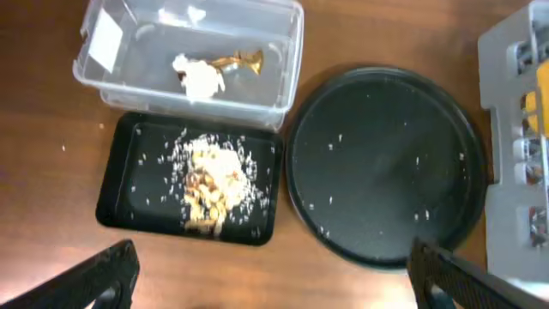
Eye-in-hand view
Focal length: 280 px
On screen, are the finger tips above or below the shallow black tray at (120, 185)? In the image, the finger tips are below the shallow black tray at (120, 185).
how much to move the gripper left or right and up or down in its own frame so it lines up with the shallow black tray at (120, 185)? Aligning the claw with the shallow black tray at (120, 185) in the end effector's frame takes 10.1in to the left and 6.9in down.
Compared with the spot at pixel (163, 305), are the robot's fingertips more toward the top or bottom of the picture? The robot's fingertips are closer to the top edge than the spot at pixel (163, 305).
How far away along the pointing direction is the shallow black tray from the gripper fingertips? The approach-axis offset between the TCP and the shallow black tray is 12.5in.
